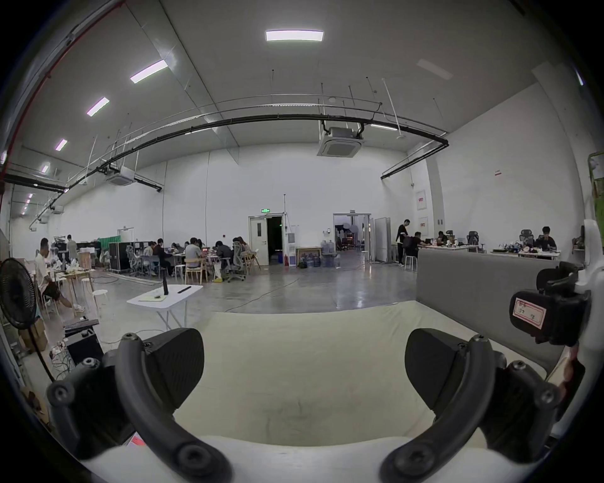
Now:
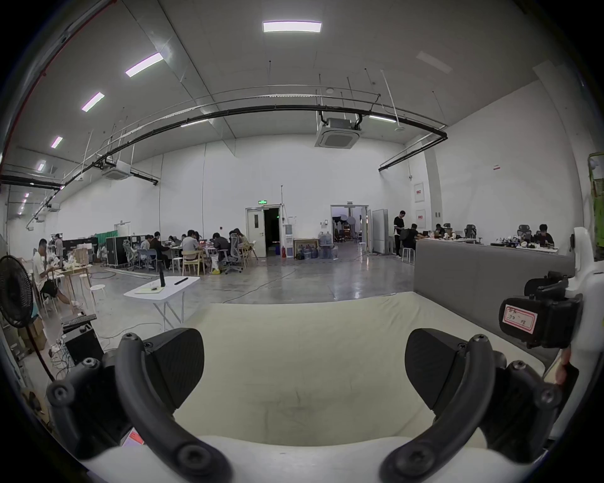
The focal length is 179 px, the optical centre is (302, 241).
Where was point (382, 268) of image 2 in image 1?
[385, 276]
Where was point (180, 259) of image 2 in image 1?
[183, 267]
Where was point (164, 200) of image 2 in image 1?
[168, 206]
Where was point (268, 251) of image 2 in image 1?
[270, 259]
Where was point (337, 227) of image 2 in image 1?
[340, 235]
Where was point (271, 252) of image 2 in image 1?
[274, 260]
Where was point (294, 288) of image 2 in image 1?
[296, 297]
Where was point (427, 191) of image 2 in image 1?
[429, 199]
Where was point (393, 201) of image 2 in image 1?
[395, 209]
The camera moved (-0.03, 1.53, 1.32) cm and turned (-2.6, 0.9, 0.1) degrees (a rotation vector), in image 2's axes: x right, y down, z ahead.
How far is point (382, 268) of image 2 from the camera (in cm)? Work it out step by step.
Match in image 1: (385, 276)
Lens distortion: too large to triangulate
Depth ~ 476.5 cm
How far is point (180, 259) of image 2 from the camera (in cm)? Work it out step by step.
Match in image 1: (183, 267)
Lens distortion: too large to triangulate
Depth ~ 477.8 cm
